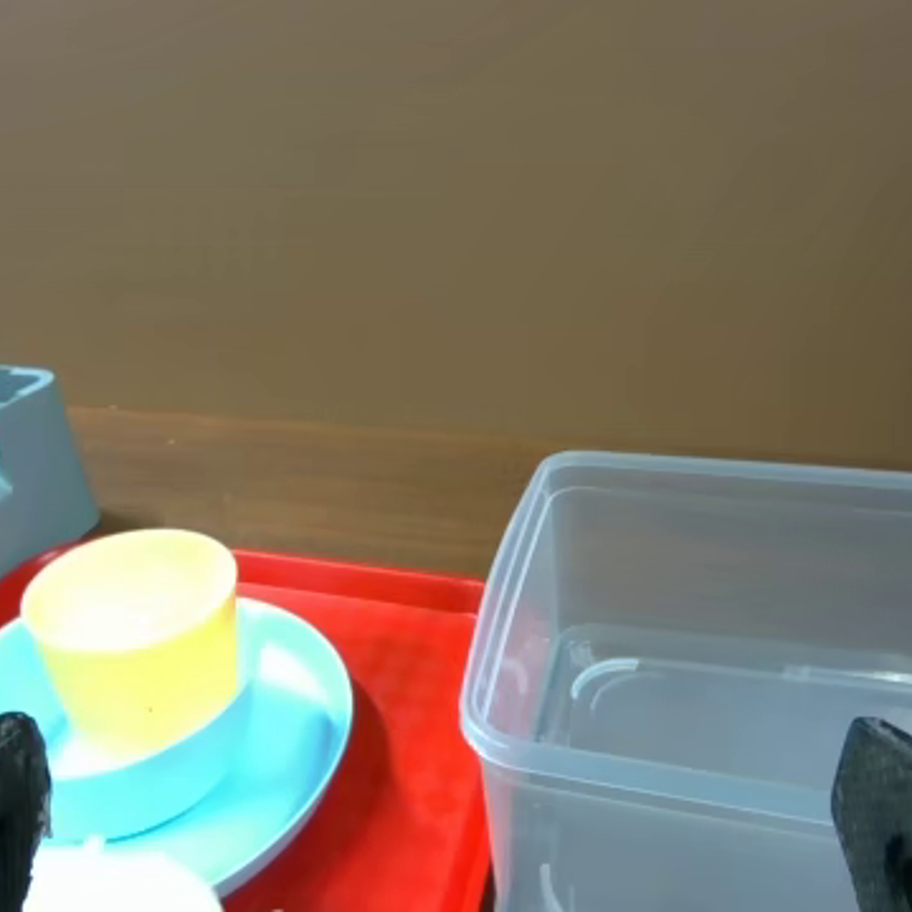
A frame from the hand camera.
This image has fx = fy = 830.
The alignment correction needed for the plate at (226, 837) in the end effector's frame is 0.08 metres left and 0.18 metres down.
The separation between the fingertips and the cup at (130, 604) measures 0.23 metres.
